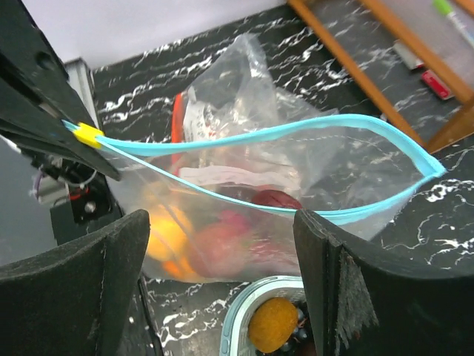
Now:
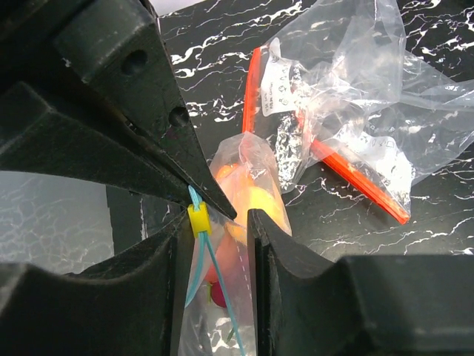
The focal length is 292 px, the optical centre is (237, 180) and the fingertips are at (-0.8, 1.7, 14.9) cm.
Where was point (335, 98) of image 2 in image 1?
[236, 128]
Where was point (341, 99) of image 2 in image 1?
[240, 129]
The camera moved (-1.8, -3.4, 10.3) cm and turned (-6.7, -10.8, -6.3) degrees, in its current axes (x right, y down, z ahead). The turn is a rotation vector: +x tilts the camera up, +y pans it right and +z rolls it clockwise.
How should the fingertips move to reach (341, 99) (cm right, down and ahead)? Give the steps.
Same point in image 1: (240, 129)
Lens distortion: small
Corrected for the turn = (240, 129) rotated by (6.7, 10.8, 6.3) degrees = (305, 95)
Shift in x = 305 - 341 = -36 px
Pixels from centre = 305 - 237 = 68 px
Depth = (focal length × move right - pixels from centre × move ahead) / shift = (292 × (-1.8) - 68 × 10.3) / (-36) = (-525.6 - 700.4) / (-36) = -1226 / (-36) = 34.1 cm
Right of the camera = (x - centre x) × depth / focal length = (341 - 237) × 34.1 / 292 = 12.1 cm
Down from the camera = (y - centre y) × depth / focal length = (99 - 180) × 34.1 / 292 = -9.5 cm
Offset = (right, down, depth) - fingertips = (12.1, -9.5, 34.1) - (-0.8, 1.7, 14.9) = (12.9, -11.2, 19.2) cm
Would closing now pinch that exact spot? no
